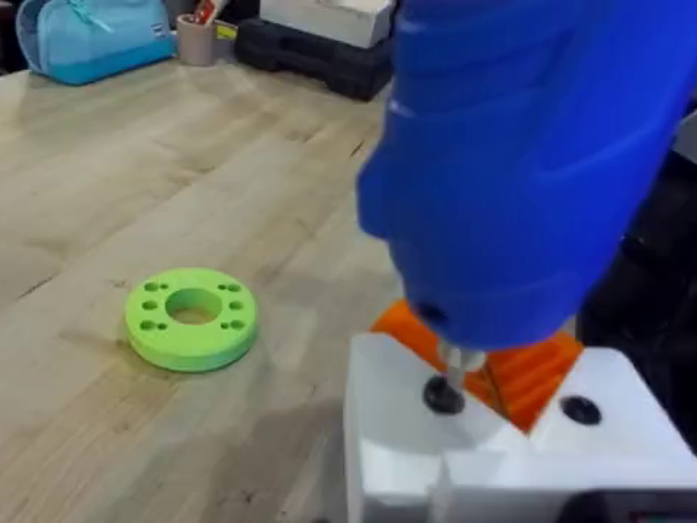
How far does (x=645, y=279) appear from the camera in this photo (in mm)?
403

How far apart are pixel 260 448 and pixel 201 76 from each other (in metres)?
0.61

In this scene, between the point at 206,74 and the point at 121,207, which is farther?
the point at 206,74

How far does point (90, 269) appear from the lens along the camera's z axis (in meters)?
0.40

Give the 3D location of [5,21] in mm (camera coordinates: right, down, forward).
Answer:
(-921, -644, 1386)

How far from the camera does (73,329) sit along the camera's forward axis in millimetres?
349

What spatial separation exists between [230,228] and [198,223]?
0.096 feet

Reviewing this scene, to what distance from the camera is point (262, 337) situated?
0.38 meters

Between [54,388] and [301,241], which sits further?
[301,241]

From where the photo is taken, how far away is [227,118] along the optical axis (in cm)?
66.5

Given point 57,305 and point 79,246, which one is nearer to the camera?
point 57,305

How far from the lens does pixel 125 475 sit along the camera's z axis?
0.914 ft

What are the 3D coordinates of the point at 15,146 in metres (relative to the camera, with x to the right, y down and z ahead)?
(-0.332, -0.115, 0.515)

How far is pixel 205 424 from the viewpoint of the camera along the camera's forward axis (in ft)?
1.03

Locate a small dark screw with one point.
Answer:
(443, 392)

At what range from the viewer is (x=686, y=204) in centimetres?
37.6

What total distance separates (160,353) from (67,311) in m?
0.09

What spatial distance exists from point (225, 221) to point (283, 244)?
0.06 meters
